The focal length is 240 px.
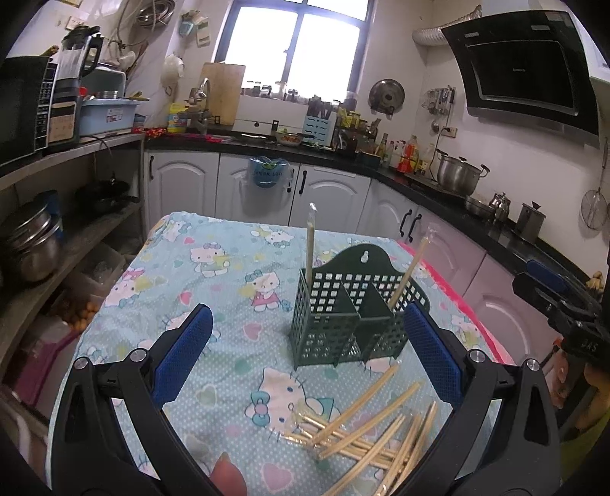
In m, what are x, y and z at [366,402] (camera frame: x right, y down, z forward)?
(0.080, 0.206, 0.246)

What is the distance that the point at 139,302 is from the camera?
31.0 cm

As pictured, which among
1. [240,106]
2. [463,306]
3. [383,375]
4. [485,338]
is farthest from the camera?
[240,106]

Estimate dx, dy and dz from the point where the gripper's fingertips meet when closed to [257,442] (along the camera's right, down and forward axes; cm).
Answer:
(-5.0, 18.0, 5.1)

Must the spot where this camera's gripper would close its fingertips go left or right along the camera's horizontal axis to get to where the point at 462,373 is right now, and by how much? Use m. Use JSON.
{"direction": "right", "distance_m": 0.054}

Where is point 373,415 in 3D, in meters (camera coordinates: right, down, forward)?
(0.088, 0.220, 0.232)

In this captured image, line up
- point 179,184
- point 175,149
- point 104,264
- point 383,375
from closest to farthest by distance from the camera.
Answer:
point 383,375, point 104,264, point 175,149, point 179,184

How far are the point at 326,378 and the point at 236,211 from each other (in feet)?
3.468

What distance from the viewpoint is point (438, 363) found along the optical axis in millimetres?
72

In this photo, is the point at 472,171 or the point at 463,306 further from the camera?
the point at 472,171

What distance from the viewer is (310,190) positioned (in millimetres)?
1215

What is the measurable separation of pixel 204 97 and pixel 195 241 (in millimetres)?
994

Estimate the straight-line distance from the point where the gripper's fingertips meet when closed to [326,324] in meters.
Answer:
0.140

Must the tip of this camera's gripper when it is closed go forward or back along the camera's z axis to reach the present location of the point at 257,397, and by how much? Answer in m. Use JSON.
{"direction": "forward", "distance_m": 0.105}

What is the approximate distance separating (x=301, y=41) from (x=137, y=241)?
1808mm

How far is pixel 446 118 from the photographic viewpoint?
4.171 feet

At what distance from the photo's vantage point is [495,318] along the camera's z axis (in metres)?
0.466

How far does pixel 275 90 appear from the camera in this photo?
1.447 meters

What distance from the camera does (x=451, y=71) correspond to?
1132 mm

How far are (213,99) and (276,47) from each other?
65.0 centimetres

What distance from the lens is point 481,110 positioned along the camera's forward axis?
893 millimetres

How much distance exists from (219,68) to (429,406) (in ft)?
6.217

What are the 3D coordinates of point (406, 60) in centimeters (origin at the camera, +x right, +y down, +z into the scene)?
(84.2, -150.8, 136.5)

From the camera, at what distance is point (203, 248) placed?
0.500 m

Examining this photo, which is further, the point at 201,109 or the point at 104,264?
the point at 201,109

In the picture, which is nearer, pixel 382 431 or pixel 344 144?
pixel 382 431

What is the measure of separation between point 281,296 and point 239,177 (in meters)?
0.865
